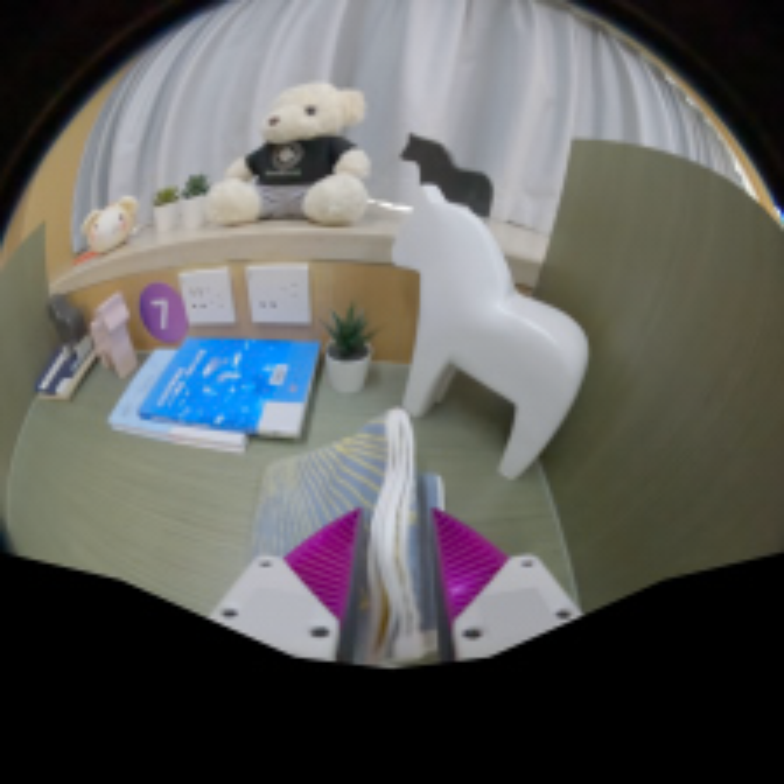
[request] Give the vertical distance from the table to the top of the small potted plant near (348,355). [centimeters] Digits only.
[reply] 9.9
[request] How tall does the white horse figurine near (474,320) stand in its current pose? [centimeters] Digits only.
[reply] 24.6
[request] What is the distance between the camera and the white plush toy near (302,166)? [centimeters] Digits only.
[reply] 32.5
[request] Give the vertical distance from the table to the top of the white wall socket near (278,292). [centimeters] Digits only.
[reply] 14.5
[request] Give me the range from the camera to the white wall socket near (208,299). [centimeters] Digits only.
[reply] 37.3
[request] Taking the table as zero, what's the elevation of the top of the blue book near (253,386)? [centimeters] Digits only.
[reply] 3.2
